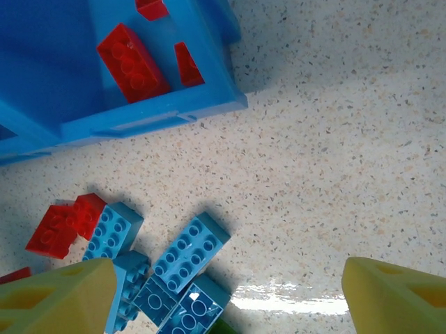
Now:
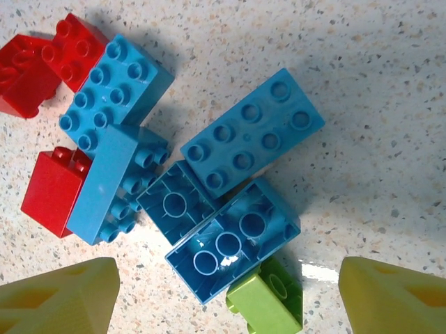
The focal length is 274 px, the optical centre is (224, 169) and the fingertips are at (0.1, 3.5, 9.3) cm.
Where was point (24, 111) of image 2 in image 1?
[60, 255]
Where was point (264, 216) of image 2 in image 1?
[204, 301]
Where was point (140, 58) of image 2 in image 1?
[120, 217]
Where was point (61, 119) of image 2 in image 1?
[82, 257]
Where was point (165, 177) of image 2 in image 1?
[146, 285]
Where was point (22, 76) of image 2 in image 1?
[57, 236]
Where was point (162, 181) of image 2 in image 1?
[146, 287]
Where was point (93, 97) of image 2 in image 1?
[98, 242]
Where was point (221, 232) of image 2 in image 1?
[183, 314]
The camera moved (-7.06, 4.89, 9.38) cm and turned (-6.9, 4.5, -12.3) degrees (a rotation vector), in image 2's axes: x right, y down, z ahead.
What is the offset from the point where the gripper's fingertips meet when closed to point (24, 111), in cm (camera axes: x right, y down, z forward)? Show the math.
In image 1: (60, 255)
Lens distortion: small
Without the rotation = (60, 255) rotated by (6.9, -4.5, 12.3) degrees = (22, 184)
Shift in y = 184 − 111 = 73 px
Pixels from centre = 184 − 169 = 15 px
Depth = (focal length × move down − pixels from centre × move ahead) ÷ shift = (274 × 4.89 − 15 × 9.38) ÷ 73 = (1339.86 − 140.7) ÷ 73 = 1199.16 ÷ 73 = 16.4 cm
Right of the camera ≈ -12.2 cm
Down from the camera ≈ -3.5 cm
Offset = (right, down, depth) − fingertips = (-12.2, -3.5, 16.4) − (0.1, 3.5, 9.3) = (-12.3, -7.0, 7.1) cm
Would closing now pinch that exact spot? no
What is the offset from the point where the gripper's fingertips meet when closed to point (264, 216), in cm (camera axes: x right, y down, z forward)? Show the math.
In image 1: (204, 301)
Lens distortion: small
Without the rotation = (204, 301) rotated by (6.9, -4.5, 12.3) degrees = (160, 255)
Shift in x = 160 − 264 = -104 px
Pixels from centre = 160 − 224 = -64 px
Depth = (focal length × move right − pixels from centre × move ahead) ÷ shift = (274 × (-7.06) − (-64) × 9.38) ÷ (-104) = (-1934.44 − (-600.32)) ÷ (-104) = -1334.12 ÷ (-104) = 12.8 cm
Right of the camera = (x − centre x) × depth ÷ focal length = (264 − 224) × 12.8 ÷ 274 = 1.9 cm
Down from the camera = (y − centre y) × depth ÷ focal length = (216 − 169) × 12.8 ÷ 274 = 2.2 cm
Offset = (right, down, depth) − fingertips = (1.9, 2.2, 12.8) − (0.1, 3.5, 9.3) = (1.8, -1.3, 3.5) cm
Would closing now pinch that exact spot? no
